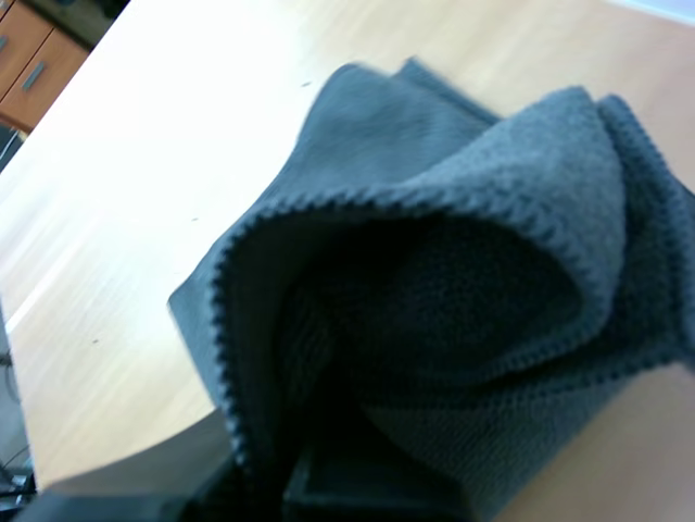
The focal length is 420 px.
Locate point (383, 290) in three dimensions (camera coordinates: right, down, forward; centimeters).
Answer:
(0.9, 0.7, 11.9)

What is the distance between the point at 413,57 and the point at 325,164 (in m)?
0.082

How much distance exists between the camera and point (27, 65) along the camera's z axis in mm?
1347

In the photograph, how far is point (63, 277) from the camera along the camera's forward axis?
0.361 metres

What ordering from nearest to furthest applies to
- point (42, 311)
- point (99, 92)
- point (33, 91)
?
point (42, 311) < point (99, 92) < point (33, 91)

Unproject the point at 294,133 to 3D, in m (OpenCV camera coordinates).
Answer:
(-0.037, -0.085, 0.273)

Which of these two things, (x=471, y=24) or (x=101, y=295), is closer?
(x=471, y=24)

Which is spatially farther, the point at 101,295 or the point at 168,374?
the point at 101,295

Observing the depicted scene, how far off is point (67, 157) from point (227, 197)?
25.7cm

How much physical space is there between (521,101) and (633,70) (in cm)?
4.6

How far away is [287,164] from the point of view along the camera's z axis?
25.2 cm

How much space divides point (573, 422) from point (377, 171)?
13.9cm

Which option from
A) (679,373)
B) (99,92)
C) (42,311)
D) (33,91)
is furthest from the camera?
(33,91)

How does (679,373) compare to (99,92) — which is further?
(99,92)

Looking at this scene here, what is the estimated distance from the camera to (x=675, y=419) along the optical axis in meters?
0.142

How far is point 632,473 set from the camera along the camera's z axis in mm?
143

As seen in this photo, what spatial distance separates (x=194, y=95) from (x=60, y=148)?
0.206m

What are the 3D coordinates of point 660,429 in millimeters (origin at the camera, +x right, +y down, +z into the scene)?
(106, 56, 143)

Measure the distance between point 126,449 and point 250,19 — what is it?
0.328 meters

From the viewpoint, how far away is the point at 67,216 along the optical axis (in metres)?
0.390

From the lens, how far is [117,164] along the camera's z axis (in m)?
0.372

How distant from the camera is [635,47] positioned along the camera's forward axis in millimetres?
183

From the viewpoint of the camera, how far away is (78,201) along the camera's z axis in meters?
0.387
